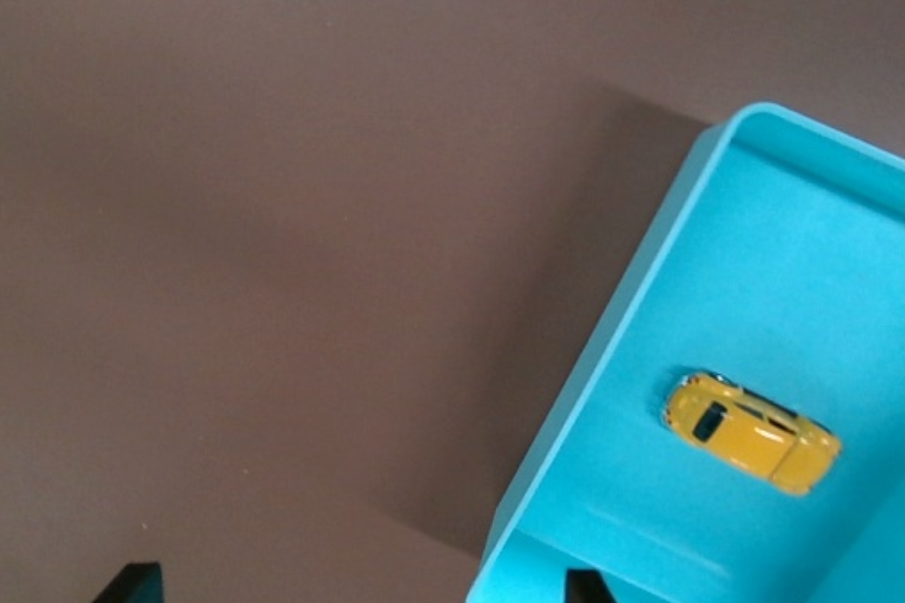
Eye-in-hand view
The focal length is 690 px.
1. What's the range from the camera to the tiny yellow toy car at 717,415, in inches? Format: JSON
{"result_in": 16.2}
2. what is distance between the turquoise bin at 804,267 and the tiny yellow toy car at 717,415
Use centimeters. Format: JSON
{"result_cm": 10.3}
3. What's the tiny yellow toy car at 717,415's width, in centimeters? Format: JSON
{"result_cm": 4.5}
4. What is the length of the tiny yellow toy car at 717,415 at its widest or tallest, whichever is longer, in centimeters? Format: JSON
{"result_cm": 10.2}
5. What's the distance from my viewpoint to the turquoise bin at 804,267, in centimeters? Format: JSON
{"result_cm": 41.2}
